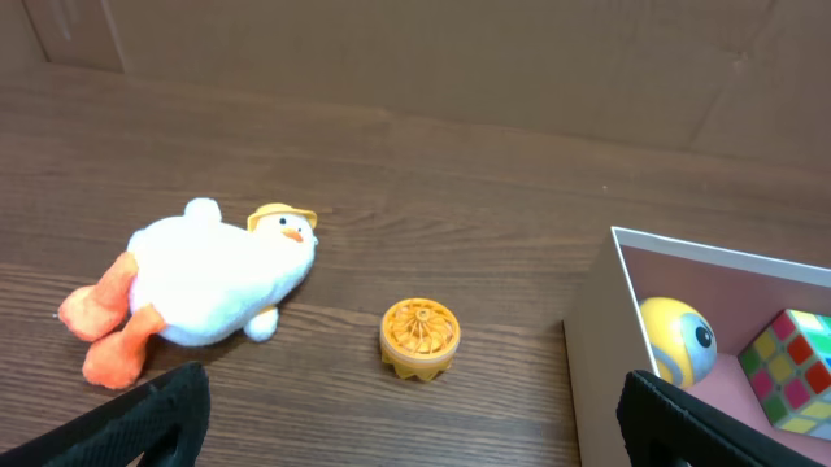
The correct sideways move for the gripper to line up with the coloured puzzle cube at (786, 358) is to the right.
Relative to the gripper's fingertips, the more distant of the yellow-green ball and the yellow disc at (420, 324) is the yellow-green ball.
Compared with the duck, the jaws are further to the right in the image.
